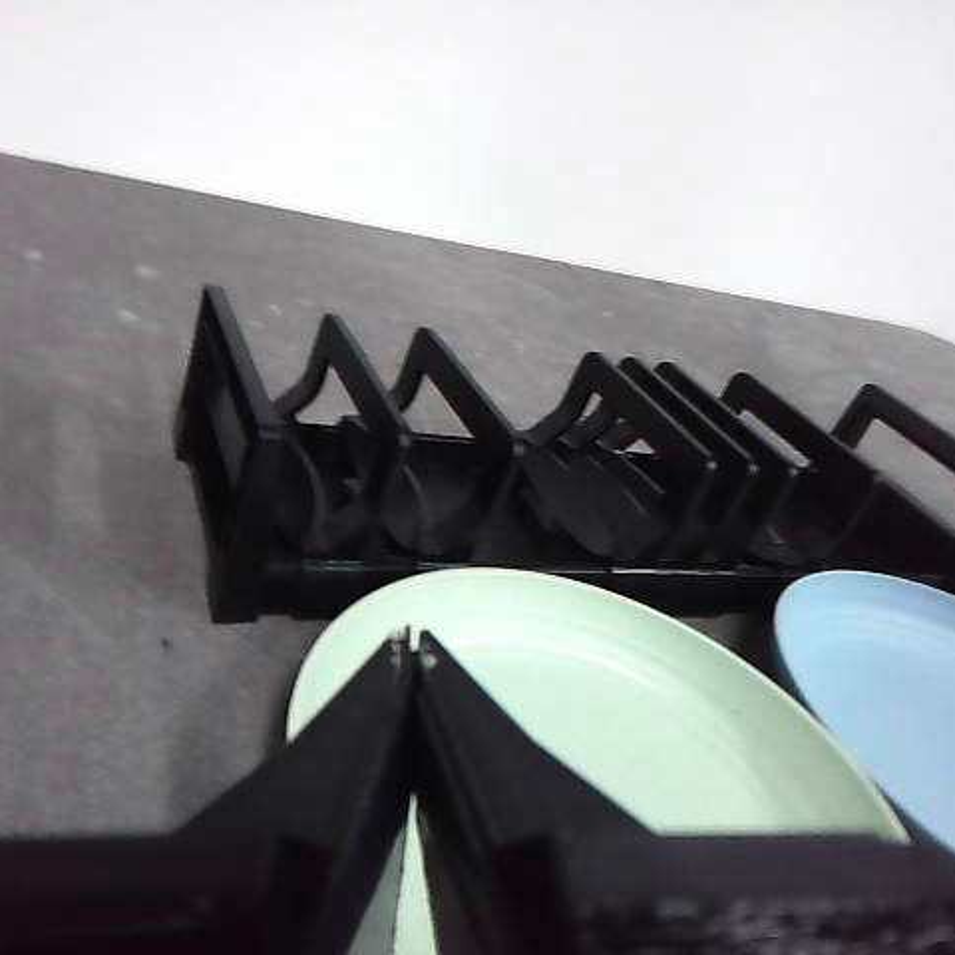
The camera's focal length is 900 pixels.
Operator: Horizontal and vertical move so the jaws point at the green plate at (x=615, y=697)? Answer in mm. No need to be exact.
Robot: 78 right, then 128 down
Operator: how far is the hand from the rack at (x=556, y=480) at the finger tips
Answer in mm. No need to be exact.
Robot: 318
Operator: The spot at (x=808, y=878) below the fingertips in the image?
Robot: yes
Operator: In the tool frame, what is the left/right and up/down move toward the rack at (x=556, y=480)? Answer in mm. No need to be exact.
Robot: 71 right, then 84 down
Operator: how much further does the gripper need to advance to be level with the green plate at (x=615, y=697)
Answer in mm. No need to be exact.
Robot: 181
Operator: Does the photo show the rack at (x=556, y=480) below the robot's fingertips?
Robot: no
